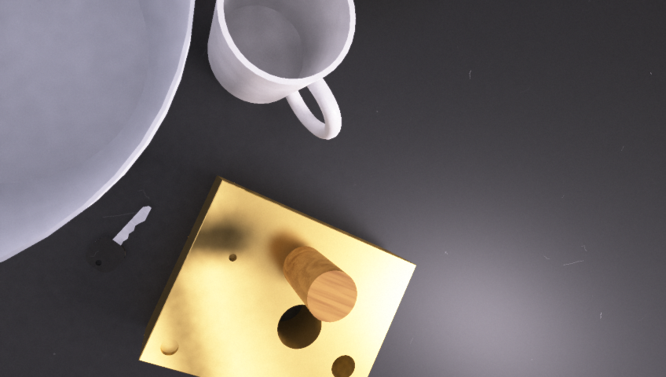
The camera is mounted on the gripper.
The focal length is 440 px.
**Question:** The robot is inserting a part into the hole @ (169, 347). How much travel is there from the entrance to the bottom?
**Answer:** around 0.4 centimetres

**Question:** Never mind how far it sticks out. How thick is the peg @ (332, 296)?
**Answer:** around 2.8 centimetres

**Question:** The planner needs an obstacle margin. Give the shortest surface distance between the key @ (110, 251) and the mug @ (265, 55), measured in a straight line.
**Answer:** around 9.8 centimetres

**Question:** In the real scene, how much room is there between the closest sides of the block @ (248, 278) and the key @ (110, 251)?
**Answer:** around 3.1 centimetres

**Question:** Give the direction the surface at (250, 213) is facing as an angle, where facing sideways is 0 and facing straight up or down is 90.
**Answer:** around 90 degrees

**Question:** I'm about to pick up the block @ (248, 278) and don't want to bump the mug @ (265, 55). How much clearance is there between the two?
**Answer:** around 5.1 centimetres

